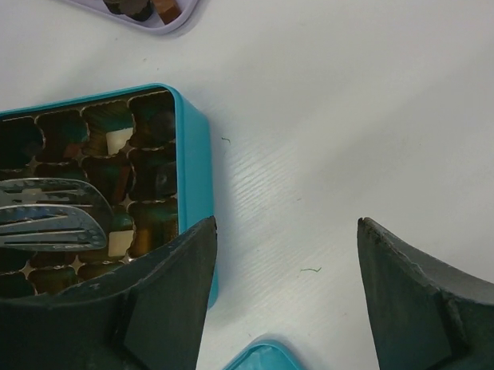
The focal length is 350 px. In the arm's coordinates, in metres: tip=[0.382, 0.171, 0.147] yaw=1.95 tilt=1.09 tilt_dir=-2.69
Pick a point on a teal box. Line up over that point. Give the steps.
Teal box: pixel (69, 124)
Spot straight below the gripper: (310, 239)
Gap right in the image ≈ -0.204 m
Gap up in the image ≈ 0.096 m
Image right, in the arm's axes = (cos(yaw), sin(yaw)) = (cos(1.95), sin(1.95)) = (-0.370, 0.929)
Image up, in the arm's axes = (-sin(yaw), cos(yaw)) = (-0.929, -0.370)
Move = gap right × image right + gap up × image up = -0.204 × (-0.370, 0.929) + 0.096 × (-0.929, -0.370) = (-0.014, -0.225) m
Target = tip + move = (0.382, 0.171) + (-0.014, -0.225) = (0.368, -0.054) m
Length of the move = √((-0.014)² + (-0.225)²) = 0.225 m
Lined up to begin with (within 0.02 m)? 0.225 ≥ 0.02, so no
